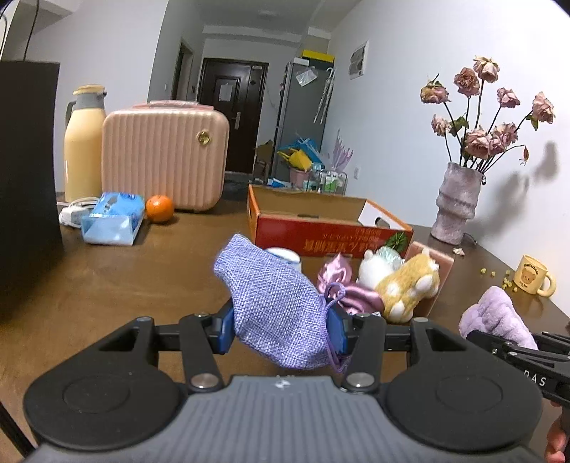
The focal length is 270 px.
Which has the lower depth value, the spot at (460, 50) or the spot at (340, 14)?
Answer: spot at (460, 50)
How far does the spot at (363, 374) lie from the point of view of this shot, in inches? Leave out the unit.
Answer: 2.5
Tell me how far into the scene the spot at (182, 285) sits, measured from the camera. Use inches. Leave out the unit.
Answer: 13.8
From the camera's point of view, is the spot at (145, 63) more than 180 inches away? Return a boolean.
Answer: false
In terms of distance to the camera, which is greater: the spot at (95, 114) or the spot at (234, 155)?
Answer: spot at (234, 155)
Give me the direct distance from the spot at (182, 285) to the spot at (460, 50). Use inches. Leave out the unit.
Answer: 55.3
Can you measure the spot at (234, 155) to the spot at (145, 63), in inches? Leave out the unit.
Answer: 109.6
